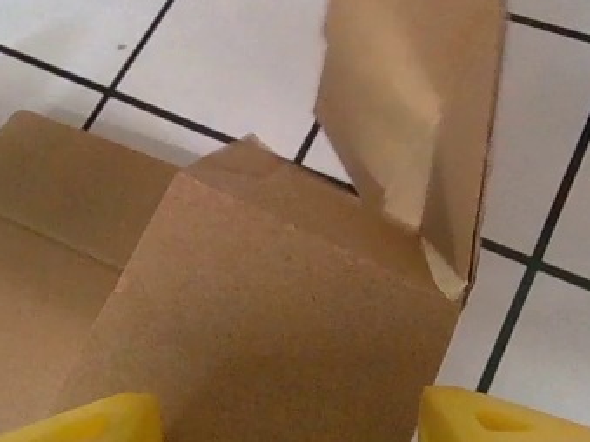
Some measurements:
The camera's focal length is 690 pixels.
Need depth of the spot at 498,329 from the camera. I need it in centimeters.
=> 24.8 centimeters
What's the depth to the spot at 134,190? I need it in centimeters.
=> 29.1 centimeters
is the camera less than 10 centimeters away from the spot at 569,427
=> Yes
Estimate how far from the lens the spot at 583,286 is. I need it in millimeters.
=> 248 millimeters
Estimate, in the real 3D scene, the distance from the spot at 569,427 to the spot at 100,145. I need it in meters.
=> 0.259 meters
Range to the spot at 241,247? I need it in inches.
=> 4.0 inches
